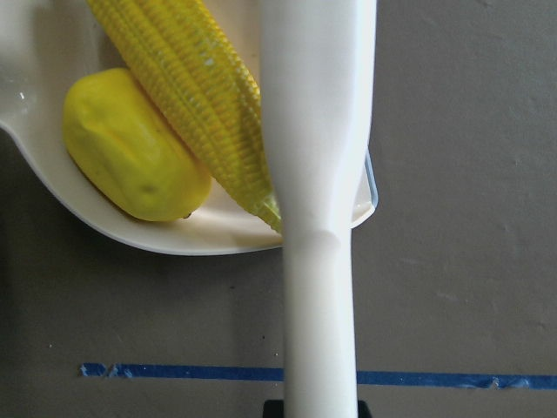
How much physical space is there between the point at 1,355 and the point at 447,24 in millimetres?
380

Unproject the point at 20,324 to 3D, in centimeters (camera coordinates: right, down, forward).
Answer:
(-18.9, 8.5, 29.3)

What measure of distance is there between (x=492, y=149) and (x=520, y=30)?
2.70 inches

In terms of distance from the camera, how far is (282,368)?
0.913ft

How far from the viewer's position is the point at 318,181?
12.1cm

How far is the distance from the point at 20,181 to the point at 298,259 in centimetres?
24.2

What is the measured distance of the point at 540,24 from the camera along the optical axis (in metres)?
0.23

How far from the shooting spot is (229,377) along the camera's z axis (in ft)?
0.93

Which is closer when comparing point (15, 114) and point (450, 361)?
point (15, 114)

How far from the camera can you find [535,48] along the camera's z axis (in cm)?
23.0

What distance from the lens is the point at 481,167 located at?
244mm

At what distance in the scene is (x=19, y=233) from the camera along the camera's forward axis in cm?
28.1

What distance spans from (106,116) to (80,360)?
0.19m

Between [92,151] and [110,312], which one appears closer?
[92,151]

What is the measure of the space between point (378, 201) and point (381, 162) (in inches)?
0.97

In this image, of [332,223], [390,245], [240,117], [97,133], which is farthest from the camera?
[390,245]

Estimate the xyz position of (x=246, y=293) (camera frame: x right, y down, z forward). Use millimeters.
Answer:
(-22, 58, 272)

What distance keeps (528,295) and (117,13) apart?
28.5cm

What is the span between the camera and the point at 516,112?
0.24 meters

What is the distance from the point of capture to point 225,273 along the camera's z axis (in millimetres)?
271

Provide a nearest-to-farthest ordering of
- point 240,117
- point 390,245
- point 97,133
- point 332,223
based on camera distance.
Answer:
point 332,223
point 240,117
point 97,133
point 390,245

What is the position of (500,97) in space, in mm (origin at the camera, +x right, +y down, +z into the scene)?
(130, -65, 237)

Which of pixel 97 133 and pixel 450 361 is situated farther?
pixel 450 361
